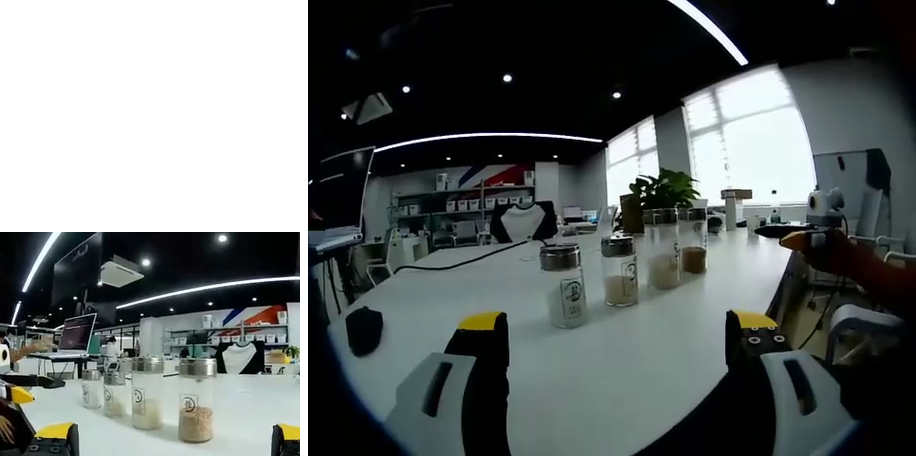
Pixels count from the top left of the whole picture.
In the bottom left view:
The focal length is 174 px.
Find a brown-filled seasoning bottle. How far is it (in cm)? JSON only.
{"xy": [197, 400], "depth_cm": 21.9}
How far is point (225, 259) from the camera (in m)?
3.248
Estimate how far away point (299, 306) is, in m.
4.092
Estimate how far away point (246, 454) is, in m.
0.174
